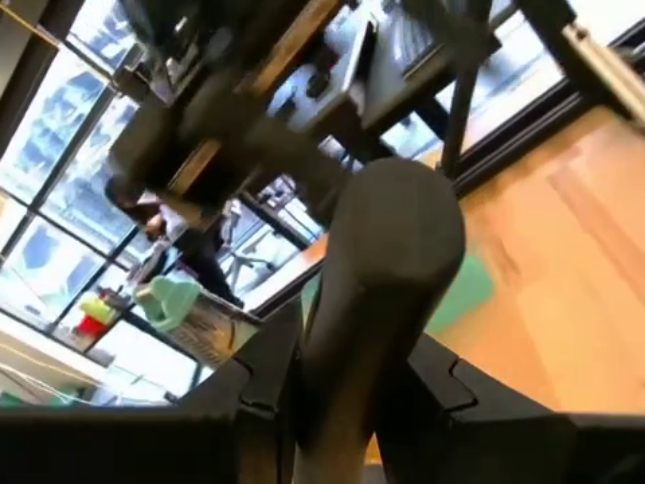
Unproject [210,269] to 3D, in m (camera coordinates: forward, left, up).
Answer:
(2.665, 0.702, -0.172)

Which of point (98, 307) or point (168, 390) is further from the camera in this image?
point (168, 390)

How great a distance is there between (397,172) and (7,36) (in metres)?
3.779

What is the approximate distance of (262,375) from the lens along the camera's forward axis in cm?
6.7

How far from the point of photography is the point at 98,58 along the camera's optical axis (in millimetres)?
3053

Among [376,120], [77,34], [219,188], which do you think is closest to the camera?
[219,188]

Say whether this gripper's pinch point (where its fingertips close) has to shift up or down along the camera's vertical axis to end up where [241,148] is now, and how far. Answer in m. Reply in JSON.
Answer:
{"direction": "up", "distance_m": 0.060}

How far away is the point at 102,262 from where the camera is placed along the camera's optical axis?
408.2 cm

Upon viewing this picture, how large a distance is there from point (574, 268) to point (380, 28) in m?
1.045

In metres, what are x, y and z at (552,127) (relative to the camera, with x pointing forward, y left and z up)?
(0.589, -0.299, 0.150)

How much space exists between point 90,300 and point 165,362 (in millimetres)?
1178

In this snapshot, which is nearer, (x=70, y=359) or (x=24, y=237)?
(x=24, y=237)

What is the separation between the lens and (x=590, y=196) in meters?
0.491

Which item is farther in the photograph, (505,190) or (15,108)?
(15,108)

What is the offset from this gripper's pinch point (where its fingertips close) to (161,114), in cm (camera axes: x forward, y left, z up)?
(6.2, 6.7, 7.2)

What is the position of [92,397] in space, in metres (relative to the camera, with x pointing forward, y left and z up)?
(4.429, 2.466, -1.661)

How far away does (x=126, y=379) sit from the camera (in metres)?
3.936

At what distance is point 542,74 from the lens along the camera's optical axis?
0.657 m

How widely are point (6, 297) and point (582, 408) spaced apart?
205.60 inches

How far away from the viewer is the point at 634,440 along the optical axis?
0.037 m

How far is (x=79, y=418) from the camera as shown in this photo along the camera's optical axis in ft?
0.110

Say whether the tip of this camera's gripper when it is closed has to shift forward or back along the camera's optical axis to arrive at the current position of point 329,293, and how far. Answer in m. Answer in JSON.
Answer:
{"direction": "back", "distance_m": 0.048}

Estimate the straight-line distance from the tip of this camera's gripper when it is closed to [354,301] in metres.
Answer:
0.054

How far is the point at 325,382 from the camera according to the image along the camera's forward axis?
2.77 inches

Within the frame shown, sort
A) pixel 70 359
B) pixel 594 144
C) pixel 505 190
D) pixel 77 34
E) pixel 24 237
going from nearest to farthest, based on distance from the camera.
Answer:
pixel 594 144
pixel 505 190
pixel 77 34
pixel 24 237
pixel 70 359

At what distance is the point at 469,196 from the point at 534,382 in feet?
0.995

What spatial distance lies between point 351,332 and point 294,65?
0.155 m
